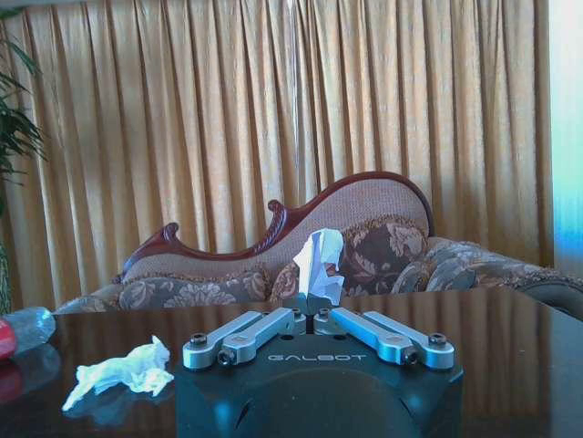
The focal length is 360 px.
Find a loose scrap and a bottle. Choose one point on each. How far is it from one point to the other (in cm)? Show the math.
Loose scrap: pixel (123, 374), depth ~ 42.2 cm
Bottle: pixel (23, 331), depth ~ 53.4 cm
Gap in the image plane ~ 20.4 cm
Depth gap = 53.4 - 42.2 = 11.2 cm
Straight-line distance = sqrt(gap in the image plane**2 + depth gap**2) = sqrt(20.4**2 + 11.2**2) = 23.3 cm
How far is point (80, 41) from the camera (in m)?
2.37
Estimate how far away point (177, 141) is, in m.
2.41
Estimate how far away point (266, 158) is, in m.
2.38
